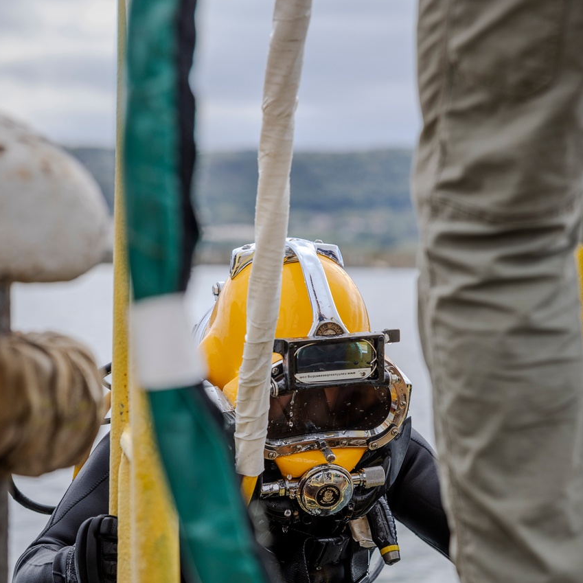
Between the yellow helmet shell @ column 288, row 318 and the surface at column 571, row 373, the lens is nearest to the surface at column 571, row 373.
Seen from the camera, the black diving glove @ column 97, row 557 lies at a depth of 2.59 m.
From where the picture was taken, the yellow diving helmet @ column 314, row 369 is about 2.80 m away.
